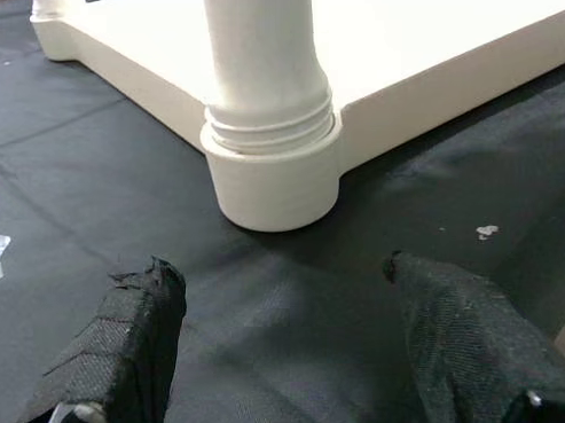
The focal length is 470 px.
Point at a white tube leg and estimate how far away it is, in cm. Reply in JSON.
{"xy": [272, 128], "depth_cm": 16.0}
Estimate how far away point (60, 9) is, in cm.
38.8
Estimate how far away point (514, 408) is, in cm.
6.1
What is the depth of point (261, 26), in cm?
14.5
